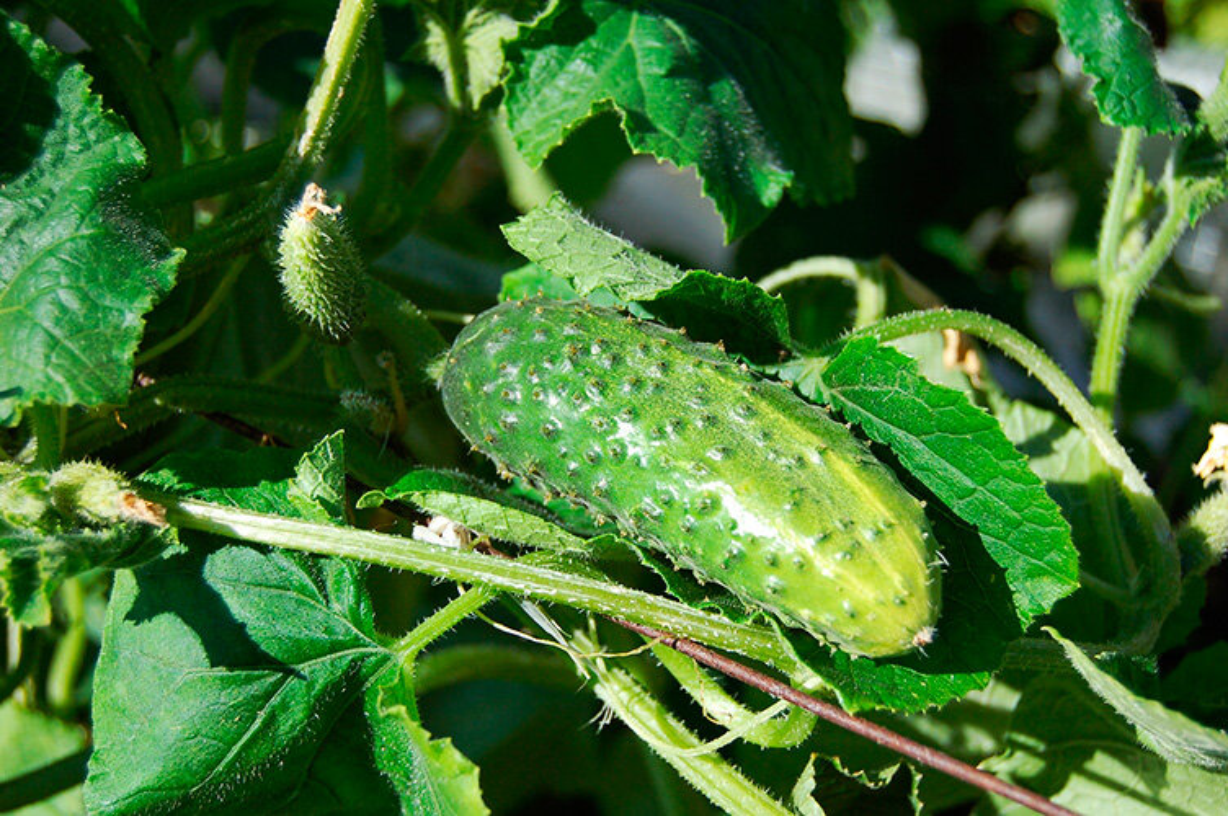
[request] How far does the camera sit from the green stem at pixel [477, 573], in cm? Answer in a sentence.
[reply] Relative to the camera, the green stem at pixel [477, 573] sits at a depth of 32.0 cm.
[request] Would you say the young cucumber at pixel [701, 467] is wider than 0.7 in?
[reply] yes
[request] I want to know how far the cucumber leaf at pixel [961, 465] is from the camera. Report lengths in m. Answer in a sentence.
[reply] The z-distance from the camera to the cucumber leaf at pixel [961, 465] is 0.325 m.
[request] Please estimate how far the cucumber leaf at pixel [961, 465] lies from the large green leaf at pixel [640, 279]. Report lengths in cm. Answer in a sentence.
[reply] The actual distance between the cucumber leaf at pixel [961, 465] and the large green leaf at pixel [640, 279] is close to 7.2 cm.
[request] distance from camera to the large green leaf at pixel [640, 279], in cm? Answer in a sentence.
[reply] Relative to the camera, the large green leaf at pixel [640, 279] sits at a depth of 34.2 cm.
